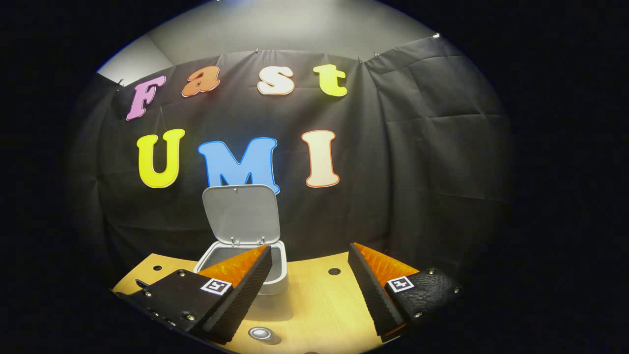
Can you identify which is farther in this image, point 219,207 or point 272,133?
point 272,133

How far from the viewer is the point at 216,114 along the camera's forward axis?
22.16 inches

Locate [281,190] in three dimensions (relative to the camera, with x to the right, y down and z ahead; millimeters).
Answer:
(-139, 49, 692)

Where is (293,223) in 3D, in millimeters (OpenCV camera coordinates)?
(-89, 229, 717)

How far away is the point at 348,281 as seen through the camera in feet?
1.64

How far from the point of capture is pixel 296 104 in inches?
27.05

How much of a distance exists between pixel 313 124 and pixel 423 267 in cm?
103.9

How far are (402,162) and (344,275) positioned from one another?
671 millimetres

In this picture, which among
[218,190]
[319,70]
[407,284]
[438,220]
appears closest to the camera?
[407,284]

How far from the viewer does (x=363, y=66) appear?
2.571 ft

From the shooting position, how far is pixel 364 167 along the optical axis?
2.585 ft

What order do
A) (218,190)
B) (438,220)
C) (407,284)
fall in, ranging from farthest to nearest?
1. (438,220)
2. (218,190)
3. (407,284)

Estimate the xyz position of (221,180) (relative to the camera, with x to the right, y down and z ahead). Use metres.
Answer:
(-0.387, -0.004, 0.592)

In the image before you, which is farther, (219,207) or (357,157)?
(357,157)

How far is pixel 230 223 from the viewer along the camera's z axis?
14.75 inches

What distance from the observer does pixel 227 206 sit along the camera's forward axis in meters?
0.36

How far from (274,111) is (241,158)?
292 mm

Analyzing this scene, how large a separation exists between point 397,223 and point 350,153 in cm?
49.8

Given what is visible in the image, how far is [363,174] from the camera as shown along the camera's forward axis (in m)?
0.79

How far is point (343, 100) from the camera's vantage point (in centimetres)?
77.0

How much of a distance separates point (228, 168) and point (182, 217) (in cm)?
37.1

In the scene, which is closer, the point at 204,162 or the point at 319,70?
the point at 204,162

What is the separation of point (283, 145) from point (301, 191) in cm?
25.3
